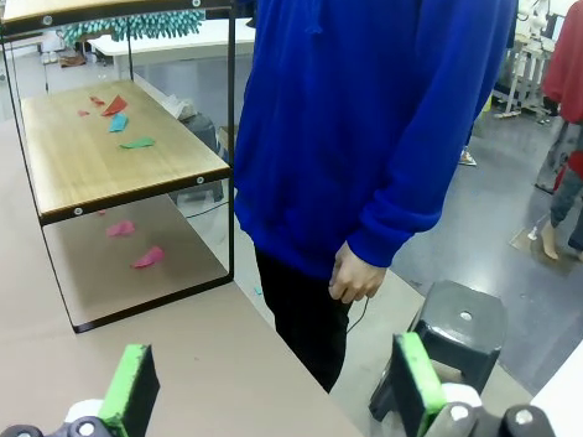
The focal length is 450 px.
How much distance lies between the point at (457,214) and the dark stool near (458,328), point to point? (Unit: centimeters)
Around 130.6 centimeters, point to point.
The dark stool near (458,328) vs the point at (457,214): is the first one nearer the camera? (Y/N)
Y
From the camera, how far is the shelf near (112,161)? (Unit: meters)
Maybe 0.467 meters.
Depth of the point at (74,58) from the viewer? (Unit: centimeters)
Roughly 473.5 centimeters from the viewpoint.
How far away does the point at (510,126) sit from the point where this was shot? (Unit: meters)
Looks like 3.666 meters.
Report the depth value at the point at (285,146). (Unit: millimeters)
It's roughly 654 millimeters from the lens.
